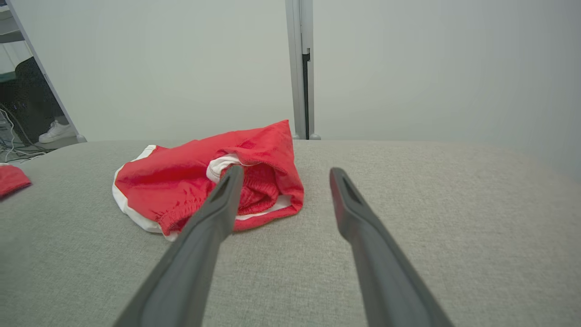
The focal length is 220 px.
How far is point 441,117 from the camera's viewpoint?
24.28 inches

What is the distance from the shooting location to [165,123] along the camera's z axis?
0.808 m

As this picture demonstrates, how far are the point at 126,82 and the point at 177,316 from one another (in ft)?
3.088

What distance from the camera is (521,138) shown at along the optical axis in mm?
591

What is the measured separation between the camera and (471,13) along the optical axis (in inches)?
19.44

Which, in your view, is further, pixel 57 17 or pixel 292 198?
pixel 57 17

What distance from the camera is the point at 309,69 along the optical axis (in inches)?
25.00

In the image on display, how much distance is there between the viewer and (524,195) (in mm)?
253

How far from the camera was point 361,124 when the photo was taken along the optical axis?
0.679 meters

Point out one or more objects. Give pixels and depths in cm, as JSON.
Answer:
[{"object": "white shoe", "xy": [56, 132], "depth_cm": 147.8}]

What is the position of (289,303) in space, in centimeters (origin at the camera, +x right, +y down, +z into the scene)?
(0.1, 11.3, 17.2)

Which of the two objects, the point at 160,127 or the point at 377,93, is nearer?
the point at 377,93

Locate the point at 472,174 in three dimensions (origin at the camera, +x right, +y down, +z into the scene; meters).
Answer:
(0.249, 0.019, 0.294)

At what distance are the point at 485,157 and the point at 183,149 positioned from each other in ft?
1.472

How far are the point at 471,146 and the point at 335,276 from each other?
34.9 centimetres

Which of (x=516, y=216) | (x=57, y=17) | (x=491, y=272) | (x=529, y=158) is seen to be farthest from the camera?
(x=57, y=17)

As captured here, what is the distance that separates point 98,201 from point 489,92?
864 millimetres

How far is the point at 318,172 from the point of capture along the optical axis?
1.046 feet
